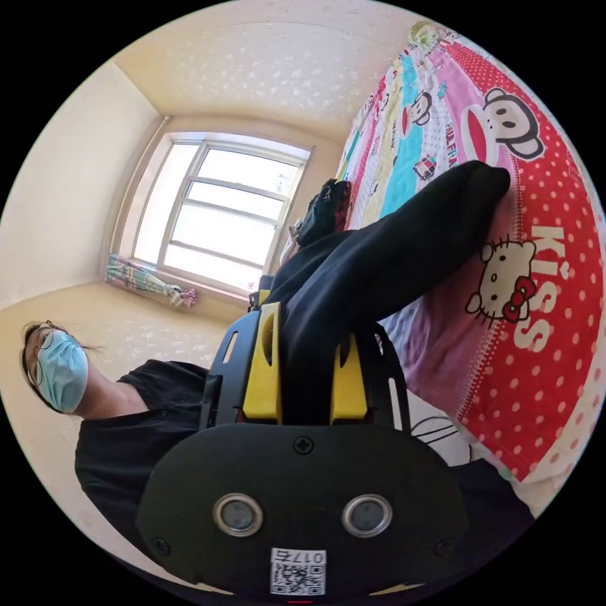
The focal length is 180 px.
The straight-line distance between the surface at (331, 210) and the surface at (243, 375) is 76.5 centimeters.
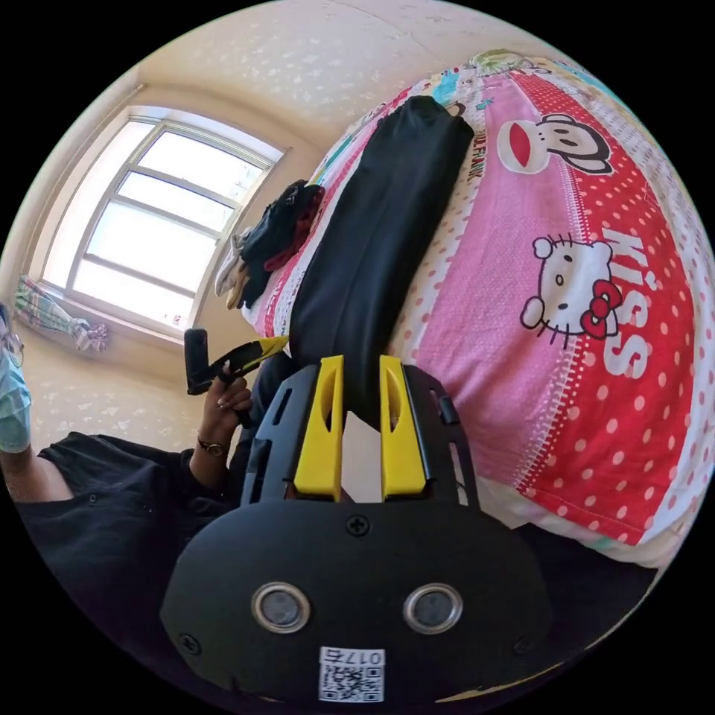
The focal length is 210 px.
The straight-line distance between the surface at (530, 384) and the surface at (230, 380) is 36.5 centimeters.
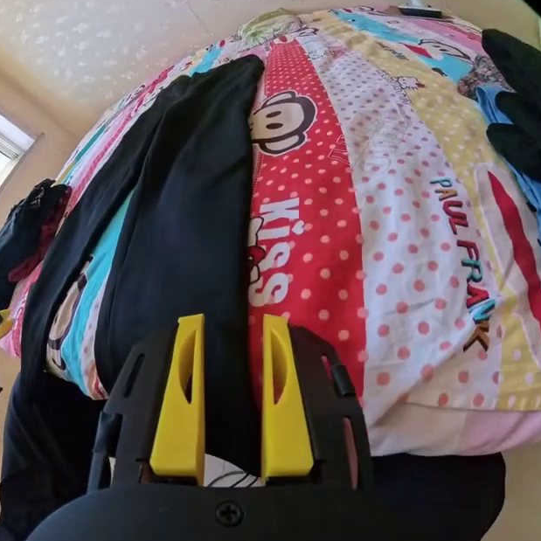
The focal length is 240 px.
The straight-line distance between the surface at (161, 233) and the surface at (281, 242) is 15.5 centimeters.
